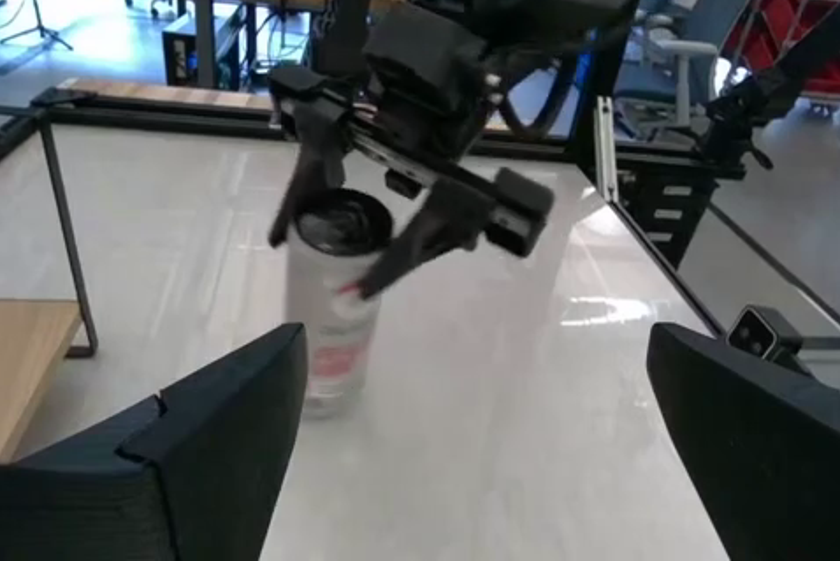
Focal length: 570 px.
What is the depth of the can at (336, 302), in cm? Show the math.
True size ≈ 5.5 cm
Opposite edges: (286, 294), (378, 310)
Size in pixels = sqrt((378 - 286)^2 + (310 - 294)^2) = 93 px
Depth = focal length * true size / size in pixels = 570 * 5.5 / 93 = 33.7 cm
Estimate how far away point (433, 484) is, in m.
0.367
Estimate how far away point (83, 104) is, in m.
0.751
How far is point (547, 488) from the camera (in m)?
0.377
